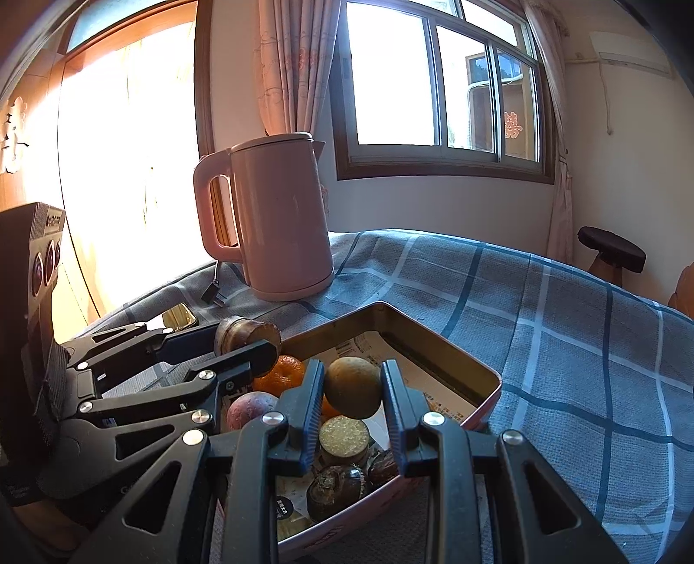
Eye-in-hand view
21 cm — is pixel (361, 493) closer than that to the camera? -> yep
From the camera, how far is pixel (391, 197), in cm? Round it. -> 116
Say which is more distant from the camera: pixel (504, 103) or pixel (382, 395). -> pixel (504, 103)
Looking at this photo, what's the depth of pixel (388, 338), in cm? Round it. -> 28
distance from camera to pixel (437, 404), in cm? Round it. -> 20
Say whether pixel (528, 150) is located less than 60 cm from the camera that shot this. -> nope
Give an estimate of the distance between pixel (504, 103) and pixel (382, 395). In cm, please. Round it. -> 208
